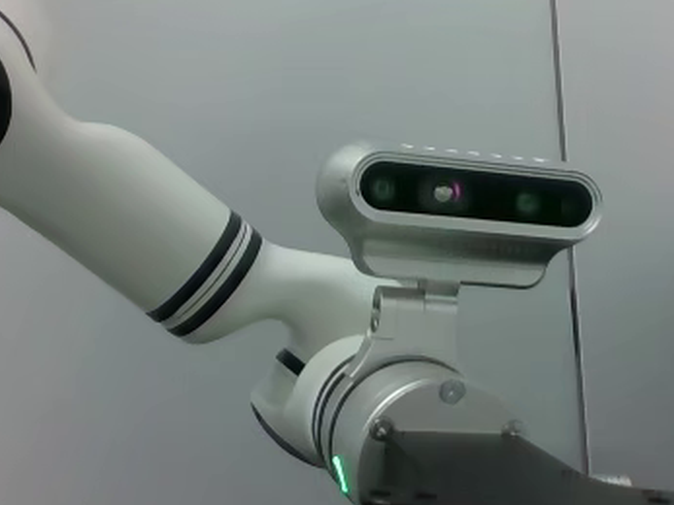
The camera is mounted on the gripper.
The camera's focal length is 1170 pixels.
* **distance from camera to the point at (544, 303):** 76 cm.
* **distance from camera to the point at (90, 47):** 74 cm.
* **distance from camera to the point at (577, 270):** 76 cm.
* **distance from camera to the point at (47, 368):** 75 cm.
